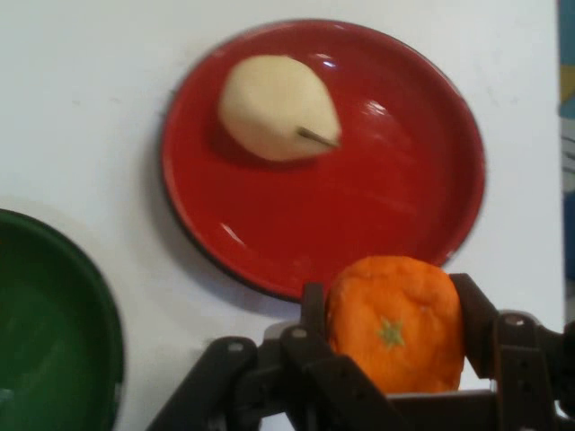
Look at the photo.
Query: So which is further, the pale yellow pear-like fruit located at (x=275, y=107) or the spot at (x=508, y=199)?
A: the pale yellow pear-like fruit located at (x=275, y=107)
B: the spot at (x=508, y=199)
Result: B
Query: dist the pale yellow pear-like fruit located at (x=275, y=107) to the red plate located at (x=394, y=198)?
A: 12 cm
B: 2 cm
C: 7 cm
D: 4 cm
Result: A
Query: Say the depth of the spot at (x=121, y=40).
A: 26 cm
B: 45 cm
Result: B
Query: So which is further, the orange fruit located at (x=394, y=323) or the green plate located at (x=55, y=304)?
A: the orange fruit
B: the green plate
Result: B
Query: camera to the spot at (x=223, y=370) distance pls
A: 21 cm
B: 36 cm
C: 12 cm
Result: C
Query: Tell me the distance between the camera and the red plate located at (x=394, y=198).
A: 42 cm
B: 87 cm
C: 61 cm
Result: A
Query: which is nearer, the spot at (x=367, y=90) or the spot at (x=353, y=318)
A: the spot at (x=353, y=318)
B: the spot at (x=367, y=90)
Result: A
